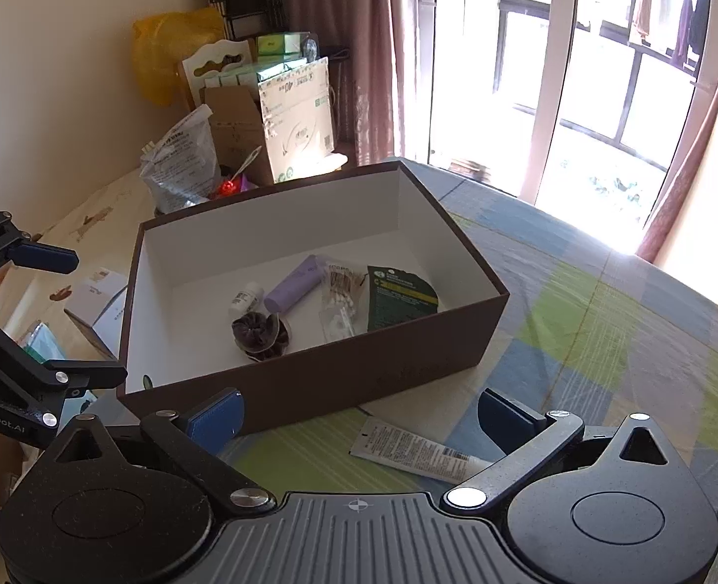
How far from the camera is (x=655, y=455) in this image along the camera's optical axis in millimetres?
61

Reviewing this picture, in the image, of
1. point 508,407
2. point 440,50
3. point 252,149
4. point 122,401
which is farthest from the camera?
point 440,50

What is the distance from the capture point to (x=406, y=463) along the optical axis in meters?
0.31

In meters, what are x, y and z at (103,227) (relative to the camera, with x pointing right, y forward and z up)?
(-0.930, 1.105, 0.244)

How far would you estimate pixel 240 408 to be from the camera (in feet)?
0.40

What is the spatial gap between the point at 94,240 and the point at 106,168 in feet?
1.49

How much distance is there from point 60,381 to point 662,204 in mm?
1585

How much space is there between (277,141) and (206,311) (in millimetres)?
846

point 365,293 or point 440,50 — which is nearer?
point 365,293

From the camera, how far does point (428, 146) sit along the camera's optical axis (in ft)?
6.11

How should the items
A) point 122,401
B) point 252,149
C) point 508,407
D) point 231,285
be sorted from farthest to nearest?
1. point 252,149
2. point 231,285
3. point 122,401
4. point 508,407

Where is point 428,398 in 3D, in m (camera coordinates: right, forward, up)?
(0.071, 0.367, -0.109)

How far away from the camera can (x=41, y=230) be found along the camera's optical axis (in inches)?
44.61

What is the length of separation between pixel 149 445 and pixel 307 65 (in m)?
1.30

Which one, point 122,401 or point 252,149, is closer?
point 122,401

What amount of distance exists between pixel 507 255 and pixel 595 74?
9.018ft

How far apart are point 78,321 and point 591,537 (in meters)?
0.79

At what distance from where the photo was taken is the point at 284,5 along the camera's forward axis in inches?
57.15

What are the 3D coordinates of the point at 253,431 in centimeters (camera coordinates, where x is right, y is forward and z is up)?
(-10.4, 33.9, -13.7)

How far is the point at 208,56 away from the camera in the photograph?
43.67 inches

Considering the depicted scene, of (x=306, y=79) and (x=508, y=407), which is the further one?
(x=306, y=79)

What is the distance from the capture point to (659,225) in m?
1.04

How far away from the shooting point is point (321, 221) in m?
0.49
